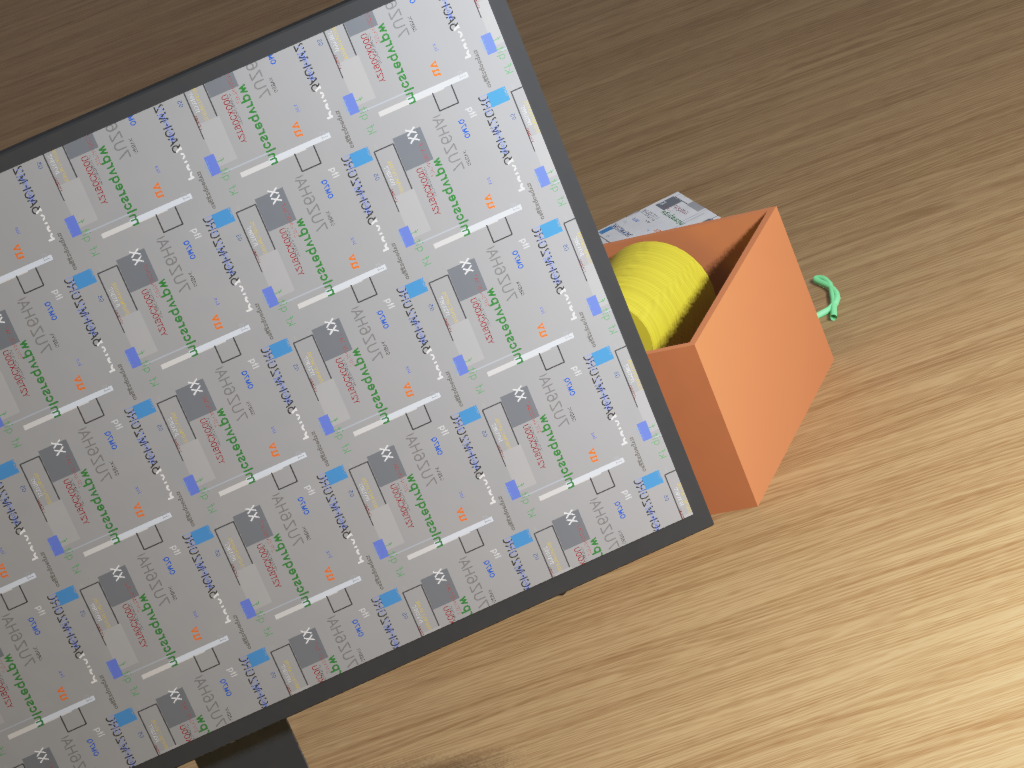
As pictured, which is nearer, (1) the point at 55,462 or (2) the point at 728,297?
(1) the point at 55,462

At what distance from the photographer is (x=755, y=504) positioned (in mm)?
2302

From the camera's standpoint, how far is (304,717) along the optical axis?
2272 millimetres

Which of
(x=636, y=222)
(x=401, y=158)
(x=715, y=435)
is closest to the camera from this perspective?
(x=401, y=158)

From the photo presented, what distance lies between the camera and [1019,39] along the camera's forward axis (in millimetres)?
2900

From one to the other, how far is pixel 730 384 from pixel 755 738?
13.11 inches

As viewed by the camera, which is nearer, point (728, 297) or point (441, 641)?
point (441, 641)

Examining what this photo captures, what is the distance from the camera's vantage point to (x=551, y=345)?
1.94 m

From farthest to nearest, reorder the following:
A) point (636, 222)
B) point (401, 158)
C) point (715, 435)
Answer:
point (636, 222) → point (715, 435) → point (401, 158)

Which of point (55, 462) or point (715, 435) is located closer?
point (55, 462)

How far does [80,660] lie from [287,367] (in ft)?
0.65

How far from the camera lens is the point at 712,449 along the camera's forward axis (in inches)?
90.24

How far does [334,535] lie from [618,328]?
0.19 meters

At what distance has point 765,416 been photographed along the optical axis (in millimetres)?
2340

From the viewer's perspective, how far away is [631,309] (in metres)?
2.37

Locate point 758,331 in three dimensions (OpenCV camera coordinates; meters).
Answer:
(0.162, -0.034, 2.355)

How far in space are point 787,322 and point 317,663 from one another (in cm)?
55.4

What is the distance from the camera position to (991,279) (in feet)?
8.16

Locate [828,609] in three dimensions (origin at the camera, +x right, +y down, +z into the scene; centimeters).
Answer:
(18.9, 13.4, 213.9)

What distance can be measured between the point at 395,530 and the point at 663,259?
0.52m

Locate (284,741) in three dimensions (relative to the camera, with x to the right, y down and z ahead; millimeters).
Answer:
(-126, 199, 1994)

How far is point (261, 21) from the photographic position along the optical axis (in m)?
3.82

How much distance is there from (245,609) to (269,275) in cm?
18.9
